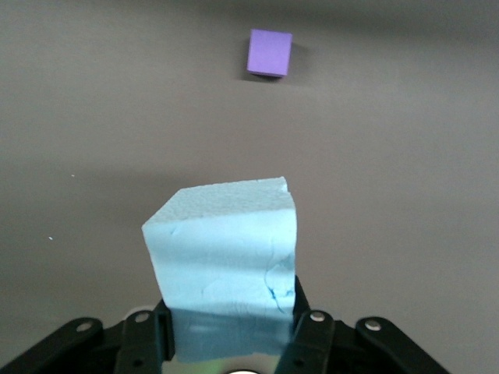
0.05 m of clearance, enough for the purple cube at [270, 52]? No
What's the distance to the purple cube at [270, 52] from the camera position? ~46.1 cm
